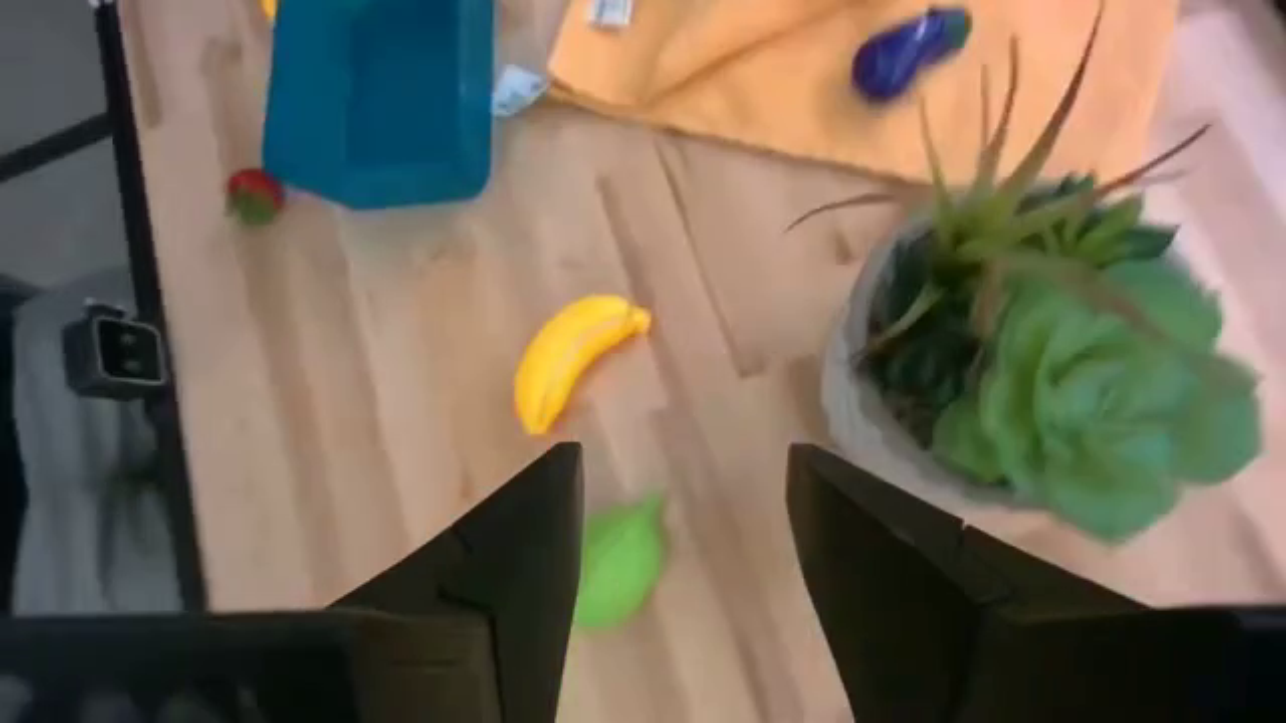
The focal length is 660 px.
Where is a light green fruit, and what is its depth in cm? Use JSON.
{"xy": [623, 555], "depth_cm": 33.9}
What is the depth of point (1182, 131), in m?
0.37
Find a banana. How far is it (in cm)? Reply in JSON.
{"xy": [595, 322], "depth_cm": 37.5}
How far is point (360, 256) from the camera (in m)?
0.44
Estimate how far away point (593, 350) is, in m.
0.38
